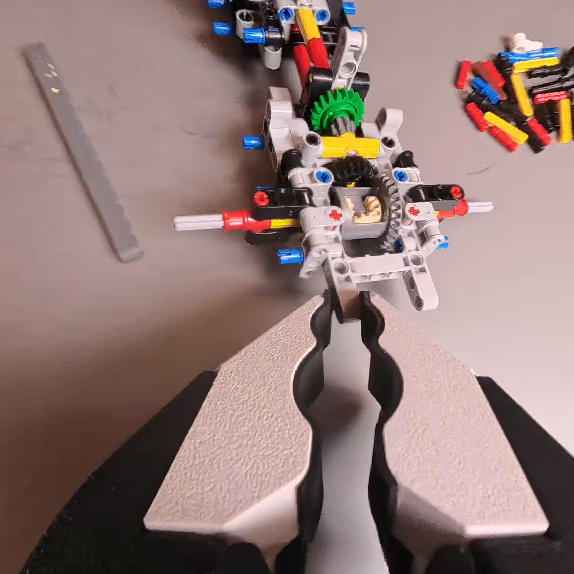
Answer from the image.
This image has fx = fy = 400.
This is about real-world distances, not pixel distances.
The direct distance between point (529, 242) and point (94, 15) works out to ten inches.
The direct distance between point (188, 364) and point (323, 547) works out to four inches.
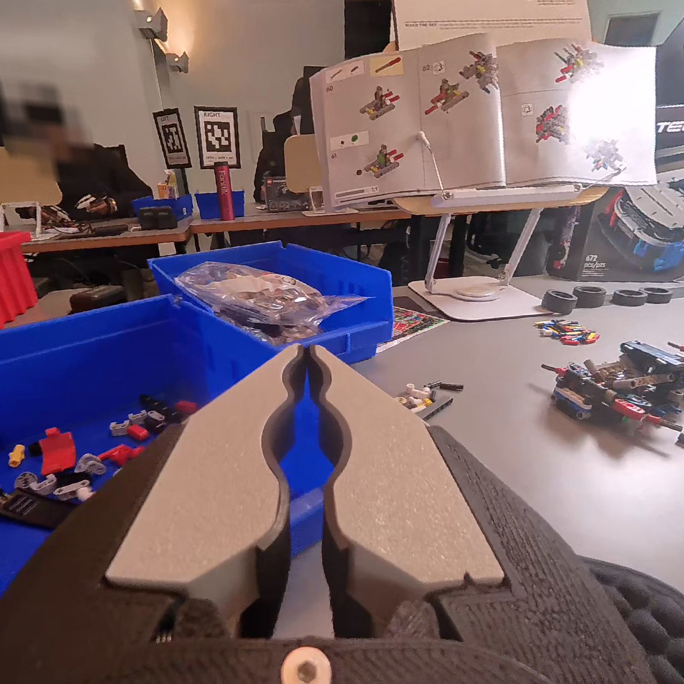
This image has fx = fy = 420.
The direct distance between point (387, 418) and point (240, 555) works out to two inches.
The direct distance between point (458, 137) and point (416, 517) works out to twenty-five inches.
